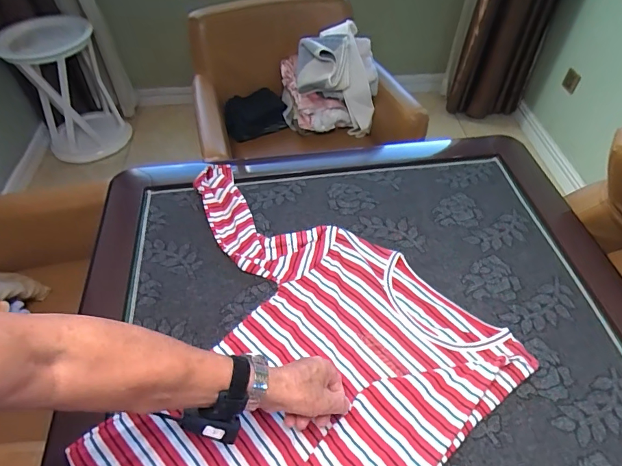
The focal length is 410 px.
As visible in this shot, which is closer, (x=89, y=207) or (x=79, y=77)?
(x=89, y=207)

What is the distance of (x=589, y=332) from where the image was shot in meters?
0.68

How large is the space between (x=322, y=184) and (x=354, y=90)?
0.63 meters

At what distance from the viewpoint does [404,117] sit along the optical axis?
4.570ft

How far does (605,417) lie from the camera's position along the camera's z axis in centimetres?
59.4

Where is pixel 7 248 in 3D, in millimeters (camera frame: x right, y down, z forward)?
(-767, 39, 1044)

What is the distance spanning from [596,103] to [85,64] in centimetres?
241.2

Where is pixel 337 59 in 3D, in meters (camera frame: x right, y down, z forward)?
(0.085, -0.558, 1.332)

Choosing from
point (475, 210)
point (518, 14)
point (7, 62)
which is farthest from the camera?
point (518, 14)

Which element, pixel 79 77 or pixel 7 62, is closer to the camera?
pixel 7 62

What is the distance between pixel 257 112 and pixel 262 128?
0.06 metres

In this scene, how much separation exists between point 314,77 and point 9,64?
1314 mm

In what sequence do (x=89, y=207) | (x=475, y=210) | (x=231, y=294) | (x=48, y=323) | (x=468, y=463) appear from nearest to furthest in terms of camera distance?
(x=48, y=323) → (x=468, y=463) → (x=231, y=294) → (x=475, y=210) → (x=89, y=207)

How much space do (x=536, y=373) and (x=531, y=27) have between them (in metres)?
2.04

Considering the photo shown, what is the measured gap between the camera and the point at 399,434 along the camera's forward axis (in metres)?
0.57

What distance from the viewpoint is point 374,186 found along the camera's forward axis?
2.947 ft

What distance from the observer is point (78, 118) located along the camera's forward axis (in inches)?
77.95

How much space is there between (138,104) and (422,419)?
2.12m

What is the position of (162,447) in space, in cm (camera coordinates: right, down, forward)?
(-20.1, 29.1, 56.1)

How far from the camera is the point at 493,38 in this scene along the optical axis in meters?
2.13

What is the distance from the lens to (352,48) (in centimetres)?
137.9

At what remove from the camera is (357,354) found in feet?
2.12
